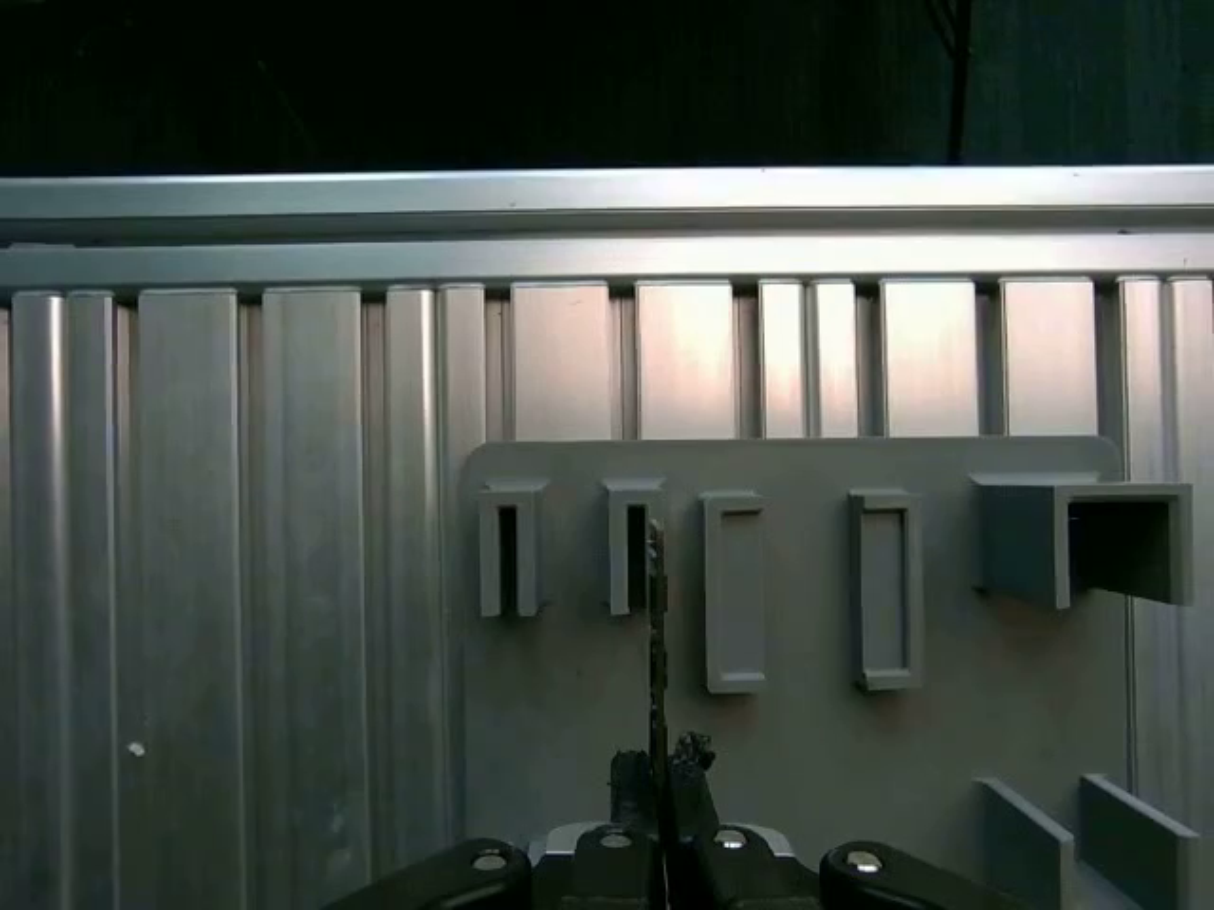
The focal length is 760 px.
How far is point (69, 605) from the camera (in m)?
0.235
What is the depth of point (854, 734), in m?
0.234
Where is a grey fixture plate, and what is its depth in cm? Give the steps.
Pixel: (827, 763)
Edges: (461, 657), (1123, 657)
Apparent span = 1123 − 461 = 662 px
True span ≈ 21.0 cm
Distance from the camera = focal length × true span / apparent span = 760 × 21.0 / 662 = 24.1 cm
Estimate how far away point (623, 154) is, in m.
1.066
